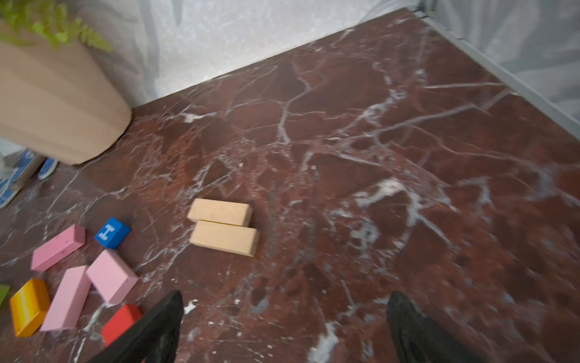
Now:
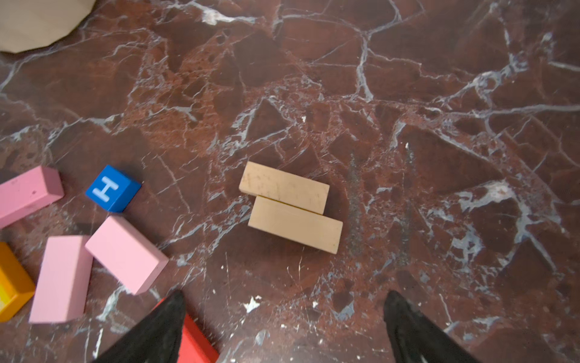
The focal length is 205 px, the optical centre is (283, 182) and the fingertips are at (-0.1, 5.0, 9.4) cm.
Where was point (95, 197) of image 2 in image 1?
[100, 238]
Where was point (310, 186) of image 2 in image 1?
[235, 206]
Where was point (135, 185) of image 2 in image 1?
[127, 229]
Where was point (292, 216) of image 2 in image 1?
[220, 230]
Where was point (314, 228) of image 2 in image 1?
[233, 236]
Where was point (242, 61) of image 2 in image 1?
[205, 138]
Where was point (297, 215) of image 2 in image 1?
[223, 229]
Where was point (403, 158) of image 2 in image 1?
[310, 176]
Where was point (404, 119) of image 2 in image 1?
[312, 150]
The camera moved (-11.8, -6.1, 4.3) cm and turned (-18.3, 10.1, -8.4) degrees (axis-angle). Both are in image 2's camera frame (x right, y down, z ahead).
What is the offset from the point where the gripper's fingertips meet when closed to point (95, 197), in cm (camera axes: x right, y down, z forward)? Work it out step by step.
Match in image 1: (100, 238)
Lens distortion: small
Without the rotation = (100, 238) rotated by (18.3, -10.1, 8.4) degrees = (24, 141)
Shift in x = 24 - 95 = -71 px
Pixels from centre = 24 - 283 = -259 px
Depth = (focal length * move right - pixels from centre * move ahead) / shift = (205 * (-11.8) - (-259) * 4.3) / (-71) = (-2419 - (-1113.7)) / (-71) = -1305.3 / (-71) = 18.4 cm
Right of the camera ~ -16.8 cm
Down from the camera ~ 1.2 cm
From the fingertips = (right, down, depth) - fingertips = (-16.8, 1.2, 18.4) - (-0.1, 5.0, 9.4) = (-16.7, -3.8, 9.0) cm
Between the fingers? no
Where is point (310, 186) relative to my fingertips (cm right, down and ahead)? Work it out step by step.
Match in image 1: (235, 206)
Lens distortion: small
Without the rotation = (235, 206) rotated by (18.3, -10.1, 8.4) degrees = (195, 129)
Shift in x = 195 - 310 = -115 px
Pixels from centre = 195 - 283 = -88 px
Depth = (focal length * move right - pixels from centre * move ahead) / shift = (205 * (-11.8) - (-88) * 4.3) / (-115) = (-2419 - (-378.4)) / (-115) = -2040.6 / (-115) = 17.7 cm
Right of the camera = (x - centre x) * depth / focal length = (310 - 283) * 17.7 / 205 = 2.3 cm
Down from the camera = (y - centre y) * depth / focal length = (186 - 182) * 17.7 / 205 = 0.3 cm
From the fingertips = (right, down, depth) - fingertips = (2.3, 0.3, 17.7) - (-0.1, 5.0, 9.4) = (2.4, -4.7, 8.3) cm
Between the fingers? no
